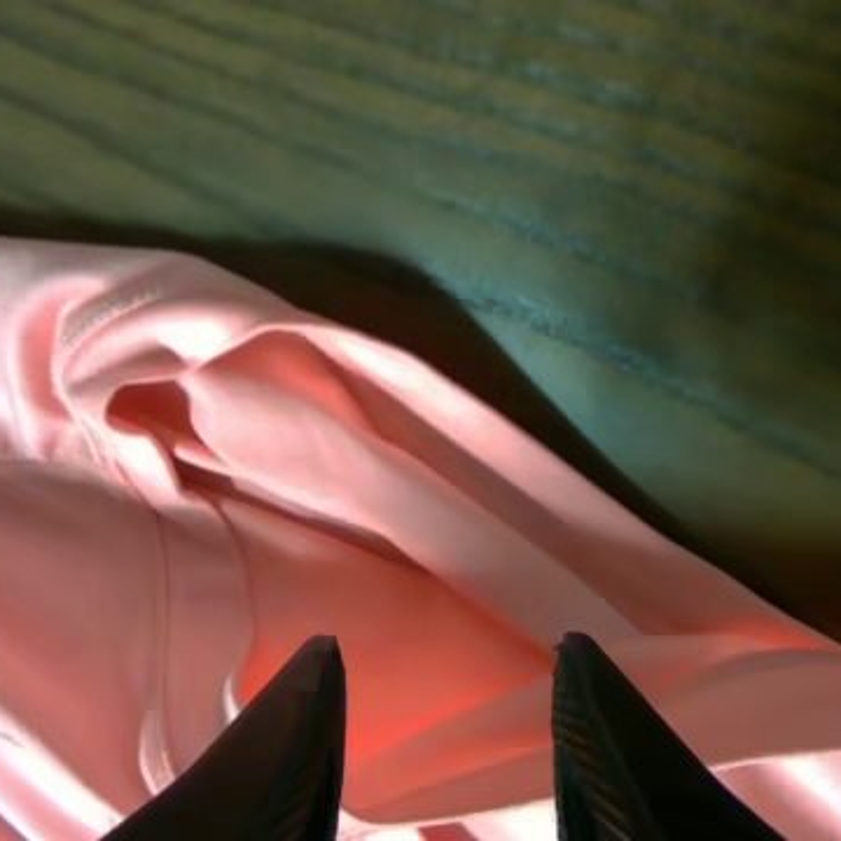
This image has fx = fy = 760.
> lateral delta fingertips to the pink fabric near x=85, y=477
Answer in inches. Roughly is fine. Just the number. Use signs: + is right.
-3
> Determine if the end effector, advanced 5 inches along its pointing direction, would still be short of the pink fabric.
no
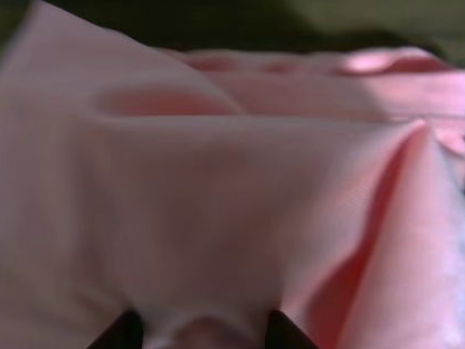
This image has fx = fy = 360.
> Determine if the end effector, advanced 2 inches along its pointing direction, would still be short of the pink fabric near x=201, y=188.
no
